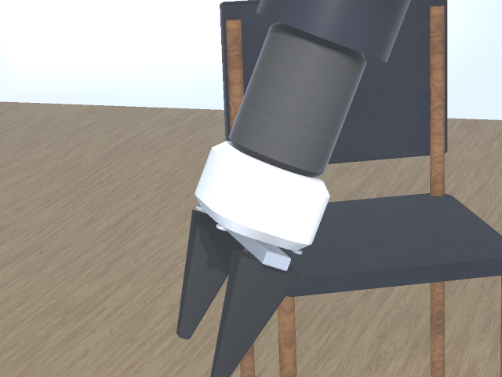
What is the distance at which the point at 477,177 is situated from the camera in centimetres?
454.2

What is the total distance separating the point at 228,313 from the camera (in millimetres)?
609

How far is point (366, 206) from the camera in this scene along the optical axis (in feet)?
8.693

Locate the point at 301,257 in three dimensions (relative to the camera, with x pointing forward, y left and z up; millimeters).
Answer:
(2379, -84, -115)

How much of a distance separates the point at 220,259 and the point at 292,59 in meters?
0.112

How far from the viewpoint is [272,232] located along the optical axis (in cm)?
61.4

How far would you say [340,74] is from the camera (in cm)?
61.4

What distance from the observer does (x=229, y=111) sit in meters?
2.591

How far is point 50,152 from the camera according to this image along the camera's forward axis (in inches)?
199.89

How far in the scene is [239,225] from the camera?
0.611m

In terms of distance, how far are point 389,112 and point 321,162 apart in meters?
2.042

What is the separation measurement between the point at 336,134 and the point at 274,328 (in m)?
2.731

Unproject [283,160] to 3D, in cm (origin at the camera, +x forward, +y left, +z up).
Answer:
(61.5, -1.4, 1.2)

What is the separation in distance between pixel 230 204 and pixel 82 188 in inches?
158.46

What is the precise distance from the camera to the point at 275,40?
618mm

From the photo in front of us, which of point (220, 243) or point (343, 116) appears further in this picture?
point (220, 243)

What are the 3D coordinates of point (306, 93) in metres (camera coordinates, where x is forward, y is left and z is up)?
(0.612, -0.024, 0.041)

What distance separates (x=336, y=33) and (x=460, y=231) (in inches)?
75.47

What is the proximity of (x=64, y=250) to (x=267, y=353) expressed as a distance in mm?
980

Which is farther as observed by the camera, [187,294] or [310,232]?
[187,294]
